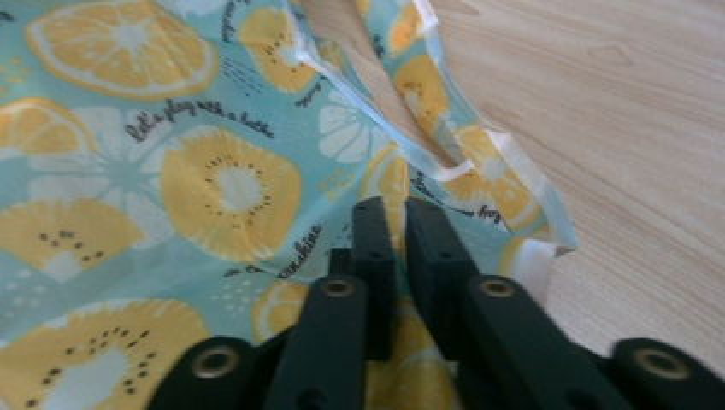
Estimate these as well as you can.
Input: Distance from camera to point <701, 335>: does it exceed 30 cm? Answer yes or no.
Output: no
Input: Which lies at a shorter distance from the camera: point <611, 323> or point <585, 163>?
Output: point <611, 323>
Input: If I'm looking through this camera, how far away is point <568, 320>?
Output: 15.1 cm
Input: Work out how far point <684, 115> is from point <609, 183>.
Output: 4.9 cm
